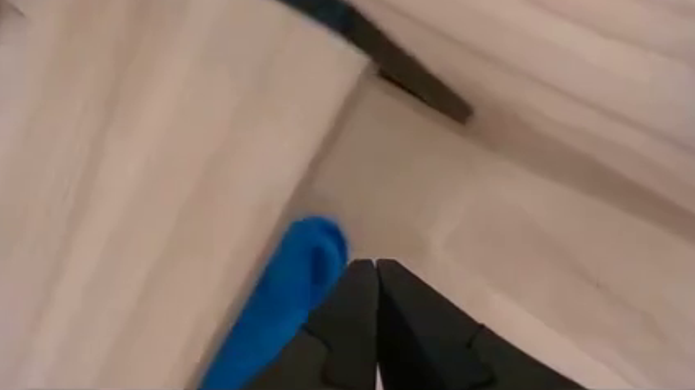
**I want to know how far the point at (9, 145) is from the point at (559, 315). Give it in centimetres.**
32.9 cm

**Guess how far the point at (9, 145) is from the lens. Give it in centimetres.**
29.5 cm

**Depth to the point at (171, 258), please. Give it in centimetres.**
24.1 cm

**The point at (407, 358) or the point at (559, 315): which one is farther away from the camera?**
The point at (559, 315)

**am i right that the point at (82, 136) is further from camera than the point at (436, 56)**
No

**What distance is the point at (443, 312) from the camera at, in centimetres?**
8.1 cm

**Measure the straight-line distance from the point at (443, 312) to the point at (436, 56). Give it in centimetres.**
28.5 cm

